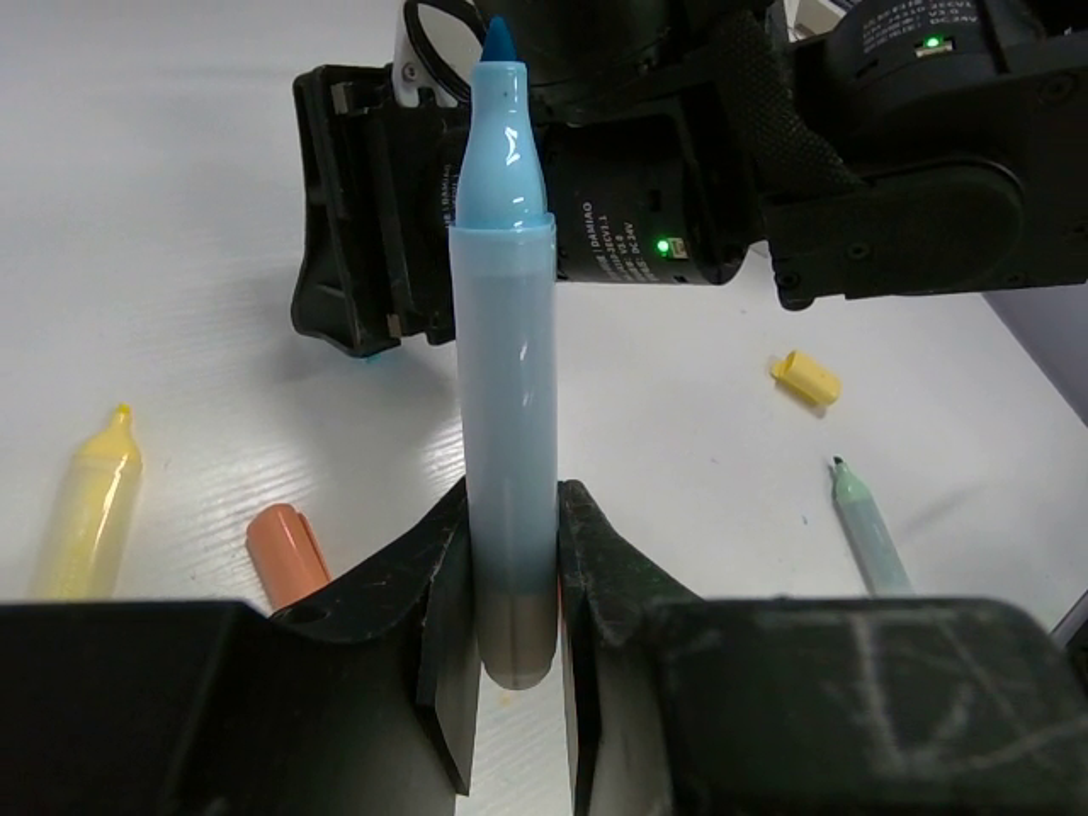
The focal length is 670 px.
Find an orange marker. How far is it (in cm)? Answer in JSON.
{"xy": [286, 551], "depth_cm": 25.3}
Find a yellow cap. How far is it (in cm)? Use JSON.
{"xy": [803, 379], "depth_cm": 43.0}
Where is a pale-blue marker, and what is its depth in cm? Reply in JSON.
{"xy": [507, 376], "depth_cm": 10.1}
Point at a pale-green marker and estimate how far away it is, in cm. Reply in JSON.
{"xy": [867, 529], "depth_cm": 39.3}
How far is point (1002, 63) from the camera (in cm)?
13.7
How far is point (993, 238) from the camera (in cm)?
14.8
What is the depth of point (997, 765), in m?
0.03
